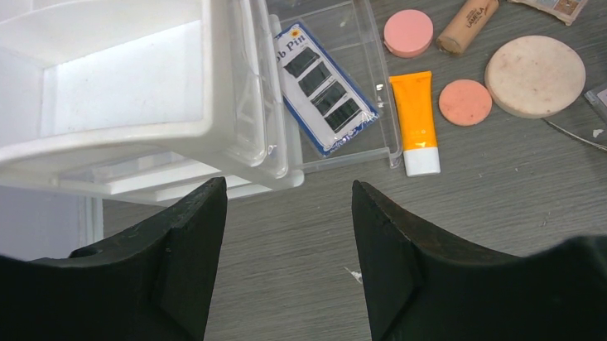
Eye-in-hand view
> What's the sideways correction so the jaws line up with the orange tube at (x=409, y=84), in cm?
13 centimeters right
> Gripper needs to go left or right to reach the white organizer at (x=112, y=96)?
left
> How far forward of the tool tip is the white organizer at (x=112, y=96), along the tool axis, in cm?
11 centimeters
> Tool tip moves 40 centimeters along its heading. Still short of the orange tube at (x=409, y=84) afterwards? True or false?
false
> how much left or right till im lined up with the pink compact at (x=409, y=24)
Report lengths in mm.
137 millimeters right
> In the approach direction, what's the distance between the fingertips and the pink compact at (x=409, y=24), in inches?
11 inches
